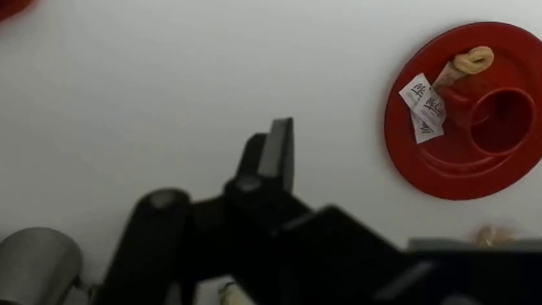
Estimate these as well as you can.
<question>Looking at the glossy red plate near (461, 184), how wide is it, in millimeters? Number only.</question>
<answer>260</answer>
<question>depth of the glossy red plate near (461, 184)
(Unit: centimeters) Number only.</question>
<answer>68.6</answer>
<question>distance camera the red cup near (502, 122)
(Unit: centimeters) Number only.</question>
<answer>65.8</answer>
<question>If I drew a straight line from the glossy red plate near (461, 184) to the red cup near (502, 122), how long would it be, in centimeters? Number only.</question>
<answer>10.8</answer>
